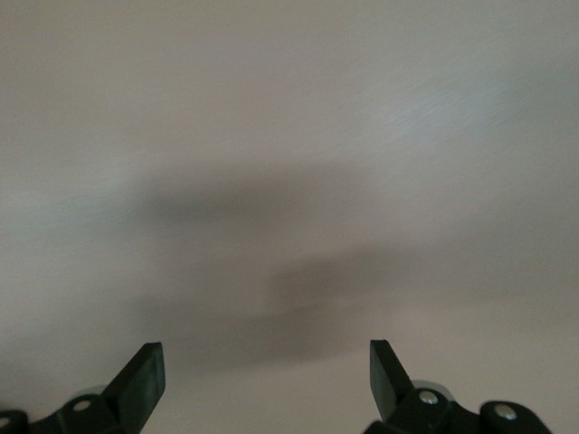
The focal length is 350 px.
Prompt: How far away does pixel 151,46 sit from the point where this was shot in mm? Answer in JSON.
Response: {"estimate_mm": 193}

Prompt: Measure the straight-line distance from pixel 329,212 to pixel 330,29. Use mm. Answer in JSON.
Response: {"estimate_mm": 99}

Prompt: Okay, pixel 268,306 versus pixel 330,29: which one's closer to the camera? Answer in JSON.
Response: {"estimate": "pixel 330,29"}

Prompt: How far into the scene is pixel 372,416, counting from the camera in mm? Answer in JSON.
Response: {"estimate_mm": 223}

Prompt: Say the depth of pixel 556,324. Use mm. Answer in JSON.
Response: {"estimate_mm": 204}

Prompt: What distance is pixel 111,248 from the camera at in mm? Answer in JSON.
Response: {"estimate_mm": 216}

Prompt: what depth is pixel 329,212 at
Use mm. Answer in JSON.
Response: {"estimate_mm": 203}

